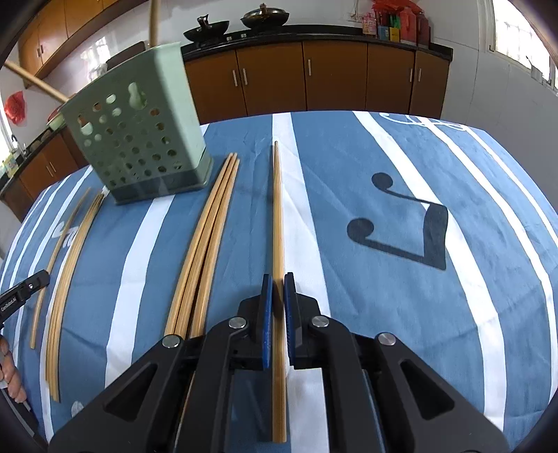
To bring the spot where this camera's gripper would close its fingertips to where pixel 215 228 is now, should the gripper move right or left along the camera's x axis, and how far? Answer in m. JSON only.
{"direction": "left", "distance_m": 0.050}

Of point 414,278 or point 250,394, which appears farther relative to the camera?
point 414,278

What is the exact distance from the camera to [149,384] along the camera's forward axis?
4.5 cm

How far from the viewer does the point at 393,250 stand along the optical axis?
137 mm

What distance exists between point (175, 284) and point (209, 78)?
50.77 inches

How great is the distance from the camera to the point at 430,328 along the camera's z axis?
0.320ft

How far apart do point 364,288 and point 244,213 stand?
0.354 ft

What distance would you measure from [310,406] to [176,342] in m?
0.08

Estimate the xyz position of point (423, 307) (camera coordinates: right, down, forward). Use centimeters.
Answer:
(9.2, 5.2, 10.7)

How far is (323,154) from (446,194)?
5.53 inches

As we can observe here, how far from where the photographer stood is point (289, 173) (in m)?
0.20

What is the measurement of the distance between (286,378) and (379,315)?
0.07 meters

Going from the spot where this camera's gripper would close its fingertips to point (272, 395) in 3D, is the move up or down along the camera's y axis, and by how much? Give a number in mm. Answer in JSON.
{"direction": "down", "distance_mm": 52}

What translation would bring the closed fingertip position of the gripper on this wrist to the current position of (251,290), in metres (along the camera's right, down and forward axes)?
(-0.018, 0.004, 0.002)

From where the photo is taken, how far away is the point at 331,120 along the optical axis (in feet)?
0.93

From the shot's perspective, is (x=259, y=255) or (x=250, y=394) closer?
(x=250, y=394)

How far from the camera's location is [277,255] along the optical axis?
0.466 ft

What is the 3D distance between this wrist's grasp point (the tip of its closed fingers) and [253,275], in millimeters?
20

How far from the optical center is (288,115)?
11.85 inches

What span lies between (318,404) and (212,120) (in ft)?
4.70

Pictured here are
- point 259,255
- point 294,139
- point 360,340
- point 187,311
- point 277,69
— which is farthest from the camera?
point 277,69

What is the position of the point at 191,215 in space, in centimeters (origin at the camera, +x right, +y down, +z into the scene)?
(-7.7, -0.9, 17.9)

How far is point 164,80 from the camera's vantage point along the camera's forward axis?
11.7cm

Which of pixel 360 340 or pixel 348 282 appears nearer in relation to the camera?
pixel 360 340

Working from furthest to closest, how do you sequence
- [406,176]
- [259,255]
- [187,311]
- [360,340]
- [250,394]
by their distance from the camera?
[406,176]
[259,255]
[187,311]
[250,394]
[360,340]

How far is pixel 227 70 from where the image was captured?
3.210ft

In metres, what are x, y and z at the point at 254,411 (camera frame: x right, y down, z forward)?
(-0.013, 0.098, 0.082)
